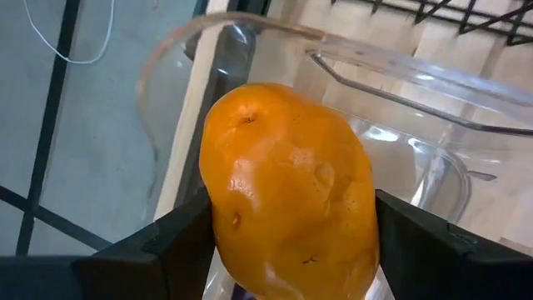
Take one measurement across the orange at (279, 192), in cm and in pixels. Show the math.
True span: about 5.6 cm
Edge pixels: (209, 195), (373, 189)
Span in the image = sqrt((373 - 209)^2 + (195 - 189)^2) = 164 px
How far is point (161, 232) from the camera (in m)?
0.07
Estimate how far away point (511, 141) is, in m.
0.16
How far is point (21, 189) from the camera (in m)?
1.28
